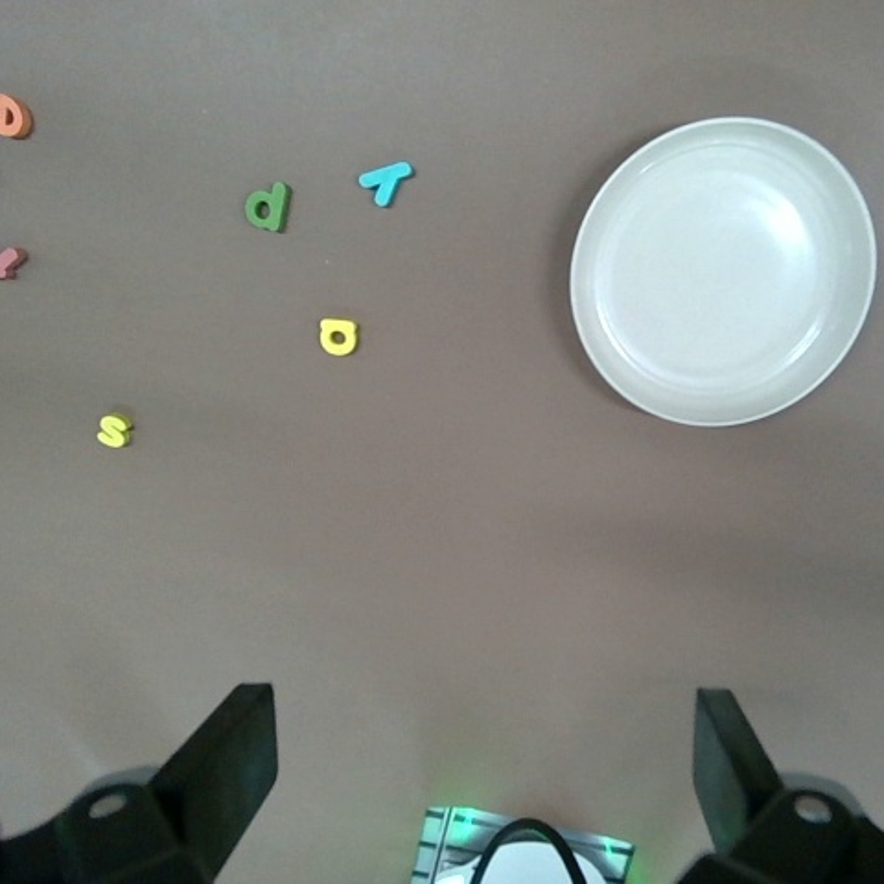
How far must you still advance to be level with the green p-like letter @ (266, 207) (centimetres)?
34.4
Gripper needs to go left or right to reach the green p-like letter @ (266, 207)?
left
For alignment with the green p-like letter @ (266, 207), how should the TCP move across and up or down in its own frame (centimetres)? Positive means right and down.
-17.1, -18.3
